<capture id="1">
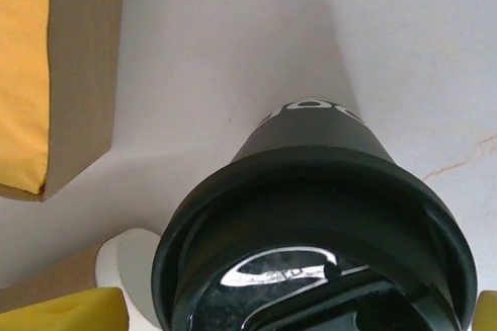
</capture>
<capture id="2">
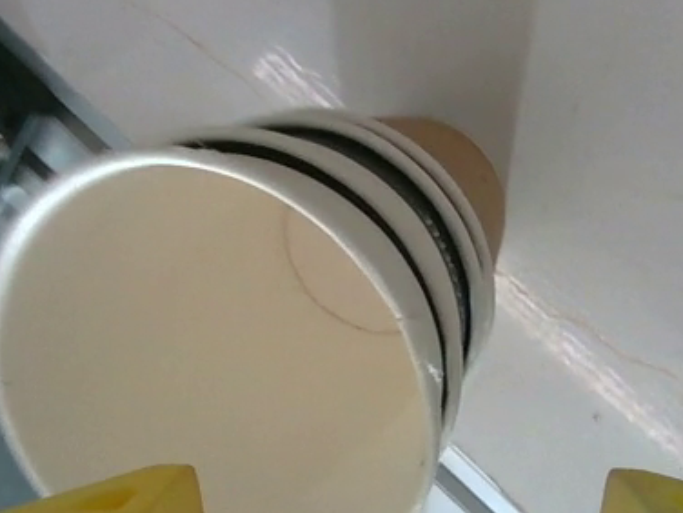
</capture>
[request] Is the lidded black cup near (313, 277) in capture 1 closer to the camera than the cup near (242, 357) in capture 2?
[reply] yes
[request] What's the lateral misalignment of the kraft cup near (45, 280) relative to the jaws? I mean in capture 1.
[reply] 0.124 meters left
